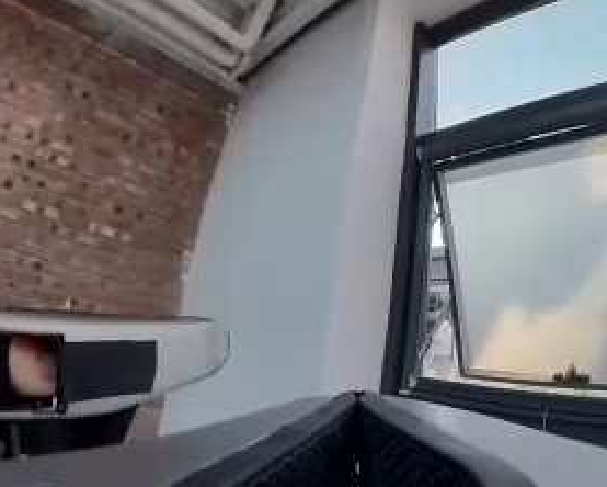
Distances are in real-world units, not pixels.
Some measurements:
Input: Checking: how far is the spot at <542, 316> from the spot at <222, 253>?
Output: Approximately 125.9 cm.
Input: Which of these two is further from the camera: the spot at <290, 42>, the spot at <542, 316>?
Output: The spot at <290, 42>.
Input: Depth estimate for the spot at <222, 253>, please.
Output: Approximately 144.1 cm.
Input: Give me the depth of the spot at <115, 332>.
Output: Approximately 11.3 cm.
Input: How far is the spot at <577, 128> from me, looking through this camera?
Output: Approximately 69.4 cm.
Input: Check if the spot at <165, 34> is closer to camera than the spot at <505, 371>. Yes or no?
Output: No.
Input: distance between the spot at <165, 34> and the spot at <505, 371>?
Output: Approximately 216.6 cm.
